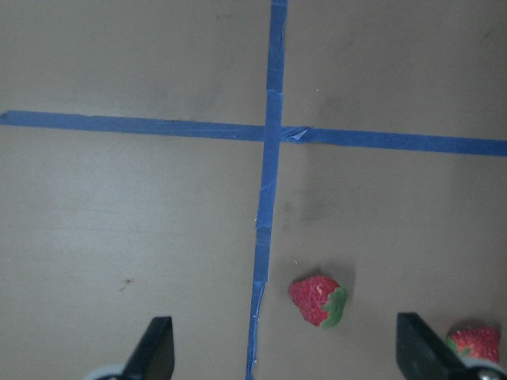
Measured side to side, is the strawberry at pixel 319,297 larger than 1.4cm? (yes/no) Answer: Yes.
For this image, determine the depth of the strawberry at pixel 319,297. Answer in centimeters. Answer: 23.1cm.
